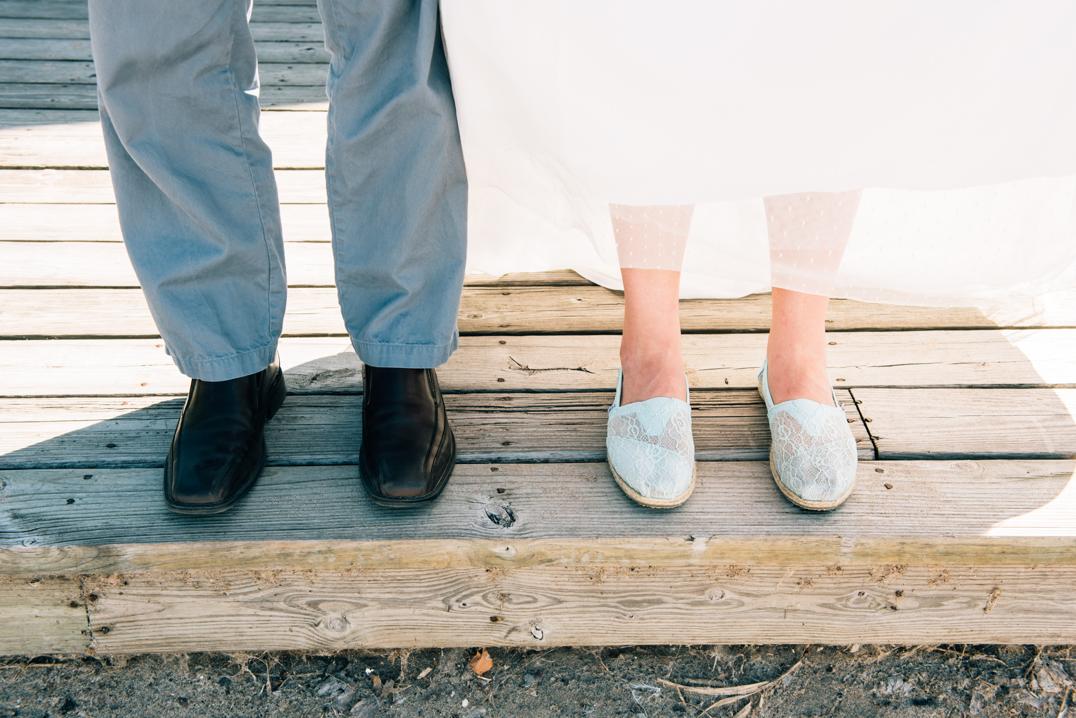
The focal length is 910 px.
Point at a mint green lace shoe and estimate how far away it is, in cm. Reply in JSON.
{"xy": [809, 449], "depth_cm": 94.7}
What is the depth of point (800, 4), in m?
0.790
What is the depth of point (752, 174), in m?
0.874
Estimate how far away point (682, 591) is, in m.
1.002
